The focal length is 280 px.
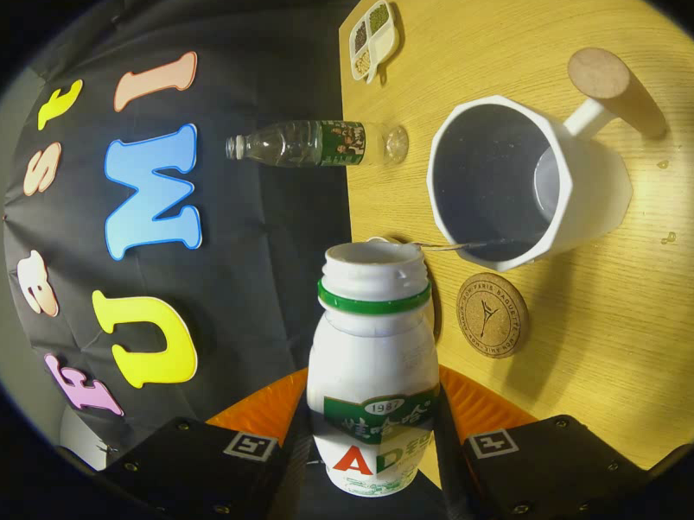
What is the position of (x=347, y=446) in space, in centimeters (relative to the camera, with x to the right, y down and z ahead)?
(-0.2, 9.2, 9.7)

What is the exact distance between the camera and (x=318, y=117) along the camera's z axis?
24.70 inches

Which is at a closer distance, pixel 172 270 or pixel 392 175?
pixel 392 175

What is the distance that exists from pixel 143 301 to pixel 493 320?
72.8 centimetres

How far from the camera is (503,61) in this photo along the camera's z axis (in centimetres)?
14.5

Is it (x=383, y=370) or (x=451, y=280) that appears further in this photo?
(x=451, y=280)

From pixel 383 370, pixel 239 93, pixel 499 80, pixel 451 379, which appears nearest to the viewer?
pixel 383 370

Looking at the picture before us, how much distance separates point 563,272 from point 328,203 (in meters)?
0.56

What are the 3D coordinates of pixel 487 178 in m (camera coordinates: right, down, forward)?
(0.071, -0.048, 0.127)

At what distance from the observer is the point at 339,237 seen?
662 millimetres

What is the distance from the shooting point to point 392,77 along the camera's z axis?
0.31 m

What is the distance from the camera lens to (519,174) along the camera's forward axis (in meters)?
0.13

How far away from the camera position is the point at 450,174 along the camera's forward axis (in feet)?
0.39

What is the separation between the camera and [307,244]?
64.9 cm

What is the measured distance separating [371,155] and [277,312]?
1.584 ft

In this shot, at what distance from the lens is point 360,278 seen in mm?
90

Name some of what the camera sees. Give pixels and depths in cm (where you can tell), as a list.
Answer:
- small dish (374, 38)
- coaster (493, 313): 20.8 cm
- table (680, 323)
- cup (525, 180): 13.6 cm
- clear bottle (312, 142)

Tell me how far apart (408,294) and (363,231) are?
40.4cm
